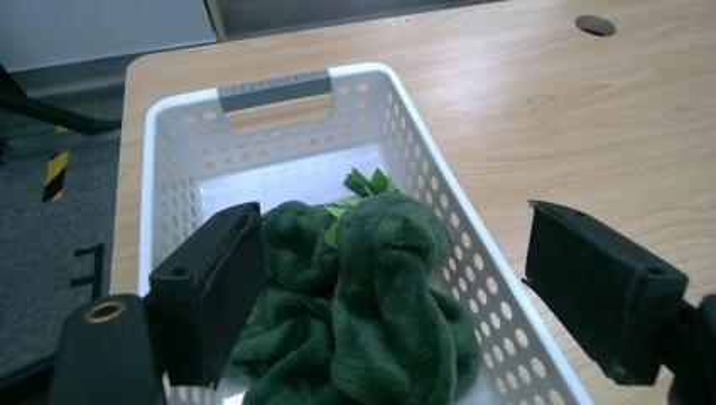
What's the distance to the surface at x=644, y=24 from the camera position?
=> Around 45.2 cm.
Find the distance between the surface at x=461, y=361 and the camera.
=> Around 19.5 cm.
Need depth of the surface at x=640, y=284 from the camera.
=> Around 6.5 cm.
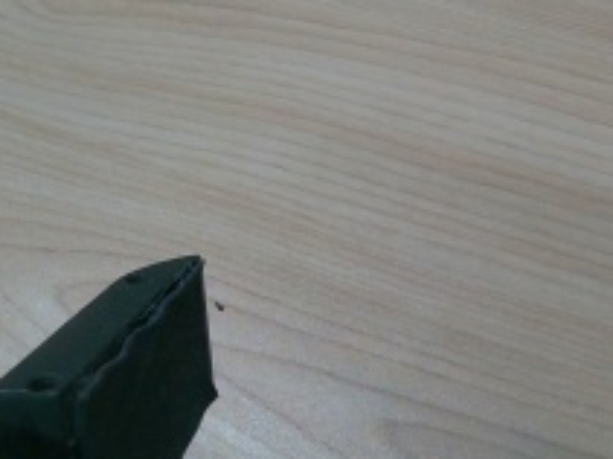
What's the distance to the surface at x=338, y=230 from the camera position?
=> Around 16.3 cm.
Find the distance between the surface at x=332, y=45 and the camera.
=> Around 21.1 cm.
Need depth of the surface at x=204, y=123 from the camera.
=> Around 19.5 cm.
